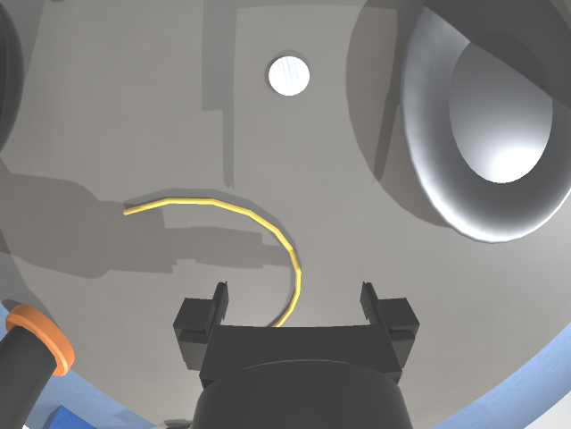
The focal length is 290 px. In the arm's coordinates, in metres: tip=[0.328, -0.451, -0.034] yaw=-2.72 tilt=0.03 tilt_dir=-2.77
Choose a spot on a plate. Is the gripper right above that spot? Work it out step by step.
Plate: at (489, 113)
Spot straight below the gripper: (292, 264)
Gap right in the image ≈ 0.127 m
Gap up in the image ≈ 0.107 m
Image right, in the arm's axes = (cos(yaw), sin(yaw)) = (cos(-2.72), sin(-2.72)) = (-0.912, -0.409)
Image up, in the arm's axes = (-sin(yaw), cos(yaw)) = (0.409, -0.912)
Move = gap right * image right + gap up * image up = 0.127 * (-0.912, -0.409) + 0.107 * (0.409, -0.912) = (-0.072, -0.150) m
Target = tip + move = (0.328, -0.451) + (-0.072, -0.150) = (0.256, -0.601) m
Distance to move = sqrt((-0.072)^2 + (-0.150)^2) = 0.166 m
Lined up (within 0.02 m)? 0.166 >= 0.02, so no
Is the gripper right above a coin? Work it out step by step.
Coin: at (289, 75)
Spot straight below the gripper: (292, 264)
Gap right in the image ≈ -0.004 m
Gap up in the image ≈ 0.117 m
Image right, in the arm's axes = (cos(yaw), sin(yaw)) = (cos(-2.72), sin(-2.72)) = (-0.912, -0.409)
Image up, in the arm's axes = (-sin(yaw), cos(yaw)) = (0.409, -0.912)
Move = gap right * image right + gap up * image up = -0.004 * (-0.912, -0.409) + 0.117 * (0.409, -0.912) = (0.052, -0.105) m
Target = tip + move = (0.328, -0.451) + (0.052, -0.105) = (0.380, -0.556) m
Distance to move = sqrt(0.052^2 + (-0.105)^2) = 0.117 m
Lined up (within 0.02 m)? 0.117 >= 0.02, so no
